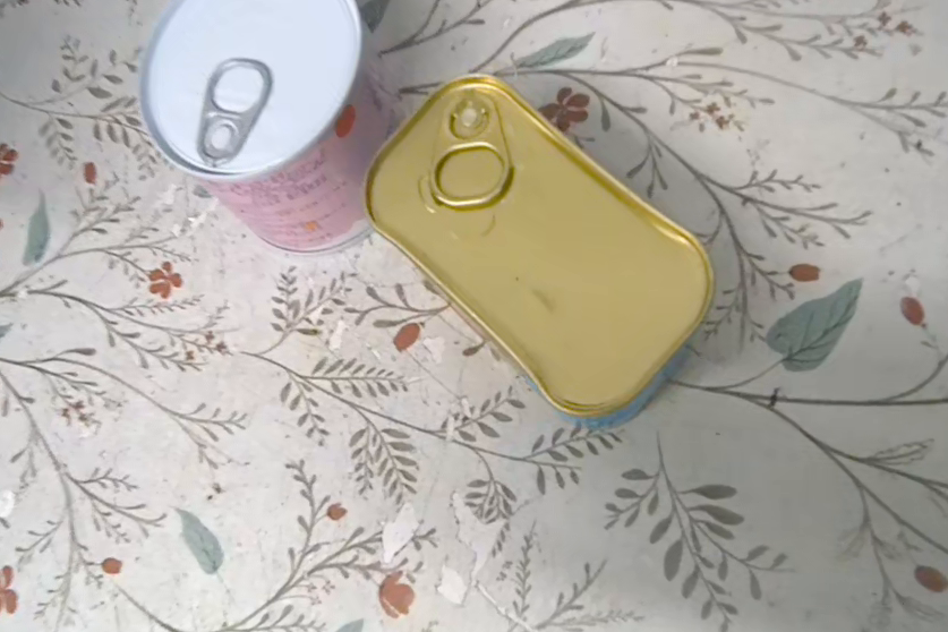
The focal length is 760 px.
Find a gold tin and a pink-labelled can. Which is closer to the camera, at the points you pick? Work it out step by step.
Gold tin: at (582, 280), depth ~ 20.4 cm
Pink-labelled can: at (265, 114), depth ~ 22.9 cm
Compare the depths: 20.4 < 22.9
Closer to the camera: gold tin
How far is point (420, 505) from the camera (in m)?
0.249
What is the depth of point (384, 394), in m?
0.262
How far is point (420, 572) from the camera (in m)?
0.244
